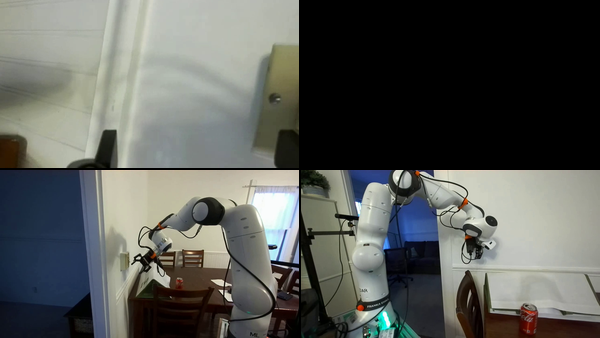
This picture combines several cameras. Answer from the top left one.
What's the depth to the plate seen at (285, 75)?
18.3 centimeters

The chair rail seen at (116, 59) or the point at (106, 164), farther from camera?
the chair rail seen at (116, 59)

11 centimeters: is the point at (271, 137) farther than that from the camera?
yes

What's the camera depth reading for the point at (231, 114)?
24.3 centimeters

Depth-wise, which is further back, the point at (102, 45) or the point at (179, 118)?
the point at (102, 45)

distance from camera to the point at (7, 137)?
38.9 centimeters

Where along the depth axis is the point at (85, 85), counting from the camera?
34.1 centimeters

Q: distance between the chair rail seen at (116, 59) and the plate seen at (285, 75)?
17.5 centimeters

